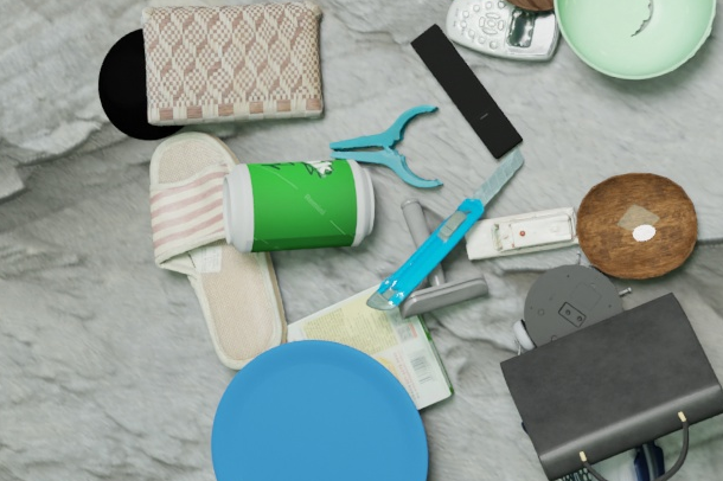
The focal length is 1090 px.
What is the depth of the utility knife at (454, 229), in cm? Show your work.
Edges: (521, 152), (376, 309)
Real size across the line of sight ≈ 20.9 cm
Apparent size = sqrt((521 - 376)^2 + (309 - 152)^2) = 214 px
Distance from the camera = focal length * real size / apparent size = 1090 * 20.9 / 214 = 106.5 cm
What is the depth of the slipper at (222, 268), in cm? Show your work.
Edges: (168, 137), (245, 366)
Real size across the line of sight ≈ 25.1 cm
Apparent size = sqrt((245 - 168)^2 + (366 - 137)^2) = 242 px
Distance from the camera = focal length * real size / apparent size = 1090 * 25.1 / 242 = 113.1 cm
